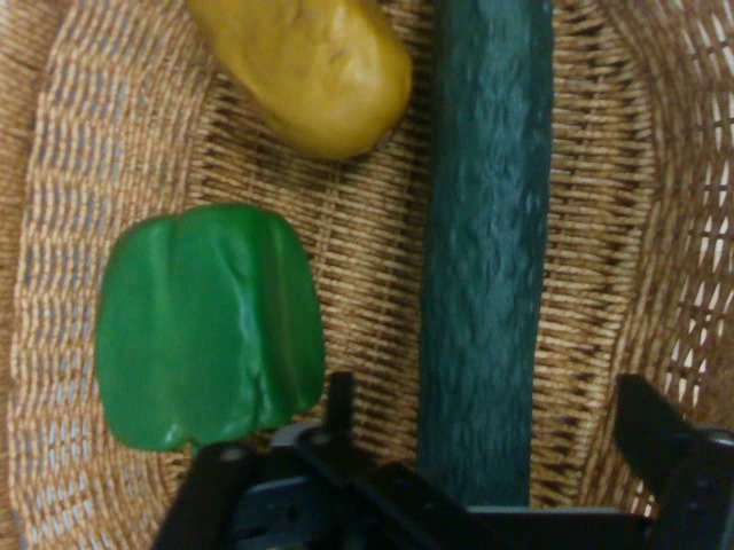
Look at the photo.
Tell me the distance from the camera to the point at x=220, y=438. Round it. Write numbers in words.
Twenty-two centimetres.
What distance separates the point at x=603, y=372 from the camera? Round it. Write numbers in words.
Twenty-four centimetres.
Estimate how far the point at x=538, y=368 lies from the point at x=710, y=206 in the physical scene. Round it. Write numbers in words.
Eight centimetres.
